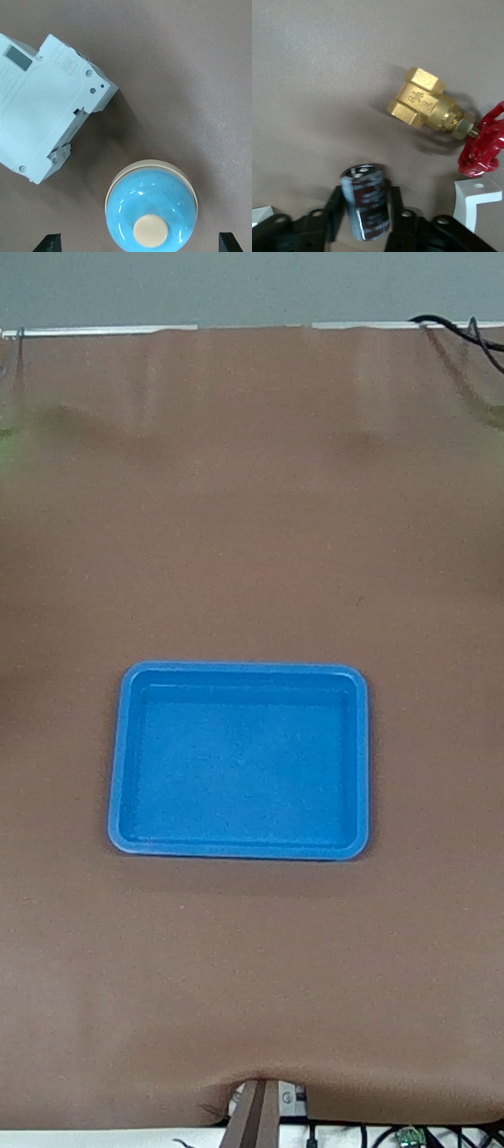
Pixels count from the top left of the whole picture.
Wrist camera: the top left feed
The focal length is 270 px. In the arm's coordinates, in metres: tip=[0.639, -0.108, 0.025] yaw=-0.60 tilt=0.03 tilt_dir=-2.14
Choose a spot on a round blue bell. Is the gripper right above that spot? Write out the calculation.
Round blue bell: pixel (151, 211)
Spot straight below the gripper: (140, 237)
Offset right in the image ≈ 0.007 m
Offset up in the image ≈ 0.020 m
Image right, in the arm's axes = (cos(yaw), sin(yaw)) = (cos(-0.60), sin(-0.60)) = (0.825, -0.565)
Image up, in the arm's axes = (-sin(yaw), cos(yaw)) = (0.565, 0.825)
Move = offset right · image right + offset up · image up = 0.007 · (0.825, -0.565) + 0.020 · (0.565, 0.825) = (0.017, 0.013) m
Goal = tip + move = (0.639, -0.108) + (0.017, 0.013) = (0.656, -0.095) m
Length of the move = √(0.017² + 0.013²) = 0.021 m
Lined up (within 0.02 m)? 0.021 ≥ 0.02, so no
